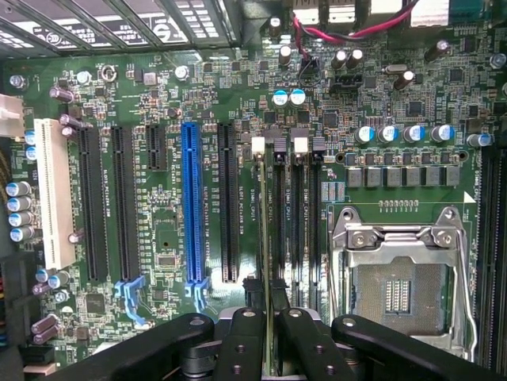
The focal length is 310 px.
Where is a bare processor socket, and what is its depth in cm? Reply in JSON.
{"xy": [401, 286], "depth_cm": 17.7}
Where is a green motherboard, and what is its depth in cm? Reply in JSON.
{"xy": [158, 239], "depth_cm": 18.8}
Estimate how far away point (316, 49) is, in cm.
17.0
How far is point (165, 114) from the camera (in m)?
0.181
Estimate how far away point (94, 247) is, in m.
0.185
